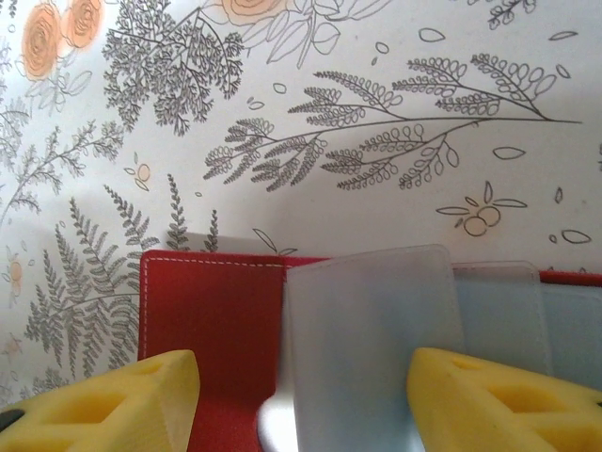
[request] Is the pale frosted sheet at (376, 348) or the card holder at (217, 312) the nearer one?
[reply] The pale frosted sheet
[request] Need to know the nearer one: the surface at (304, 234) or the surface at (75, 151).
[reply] The surface at (304, 234)
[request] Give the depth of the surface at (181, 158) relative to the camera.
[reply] 143 mm
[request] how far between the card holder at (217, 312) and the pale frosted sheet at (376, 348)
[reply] 53 mm
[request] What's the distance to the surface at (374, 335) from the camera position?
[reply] 95 mm
